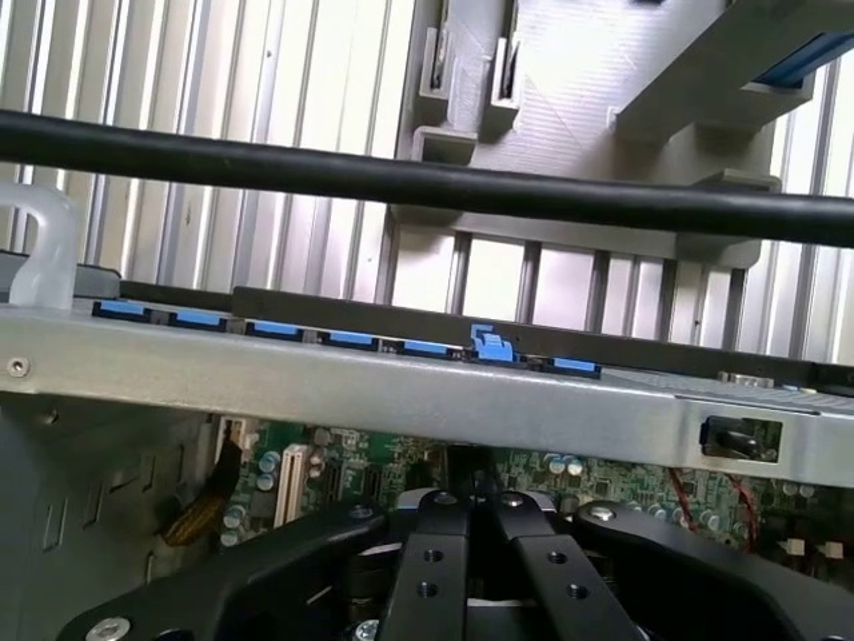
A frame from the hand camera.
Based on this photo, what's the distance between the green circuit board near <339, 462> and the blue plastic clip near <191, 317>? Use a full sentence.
Measured point to point, the green circuit board near <339, 462> and the blue plastic clip near <191, 317> are 0.146 metres apart.
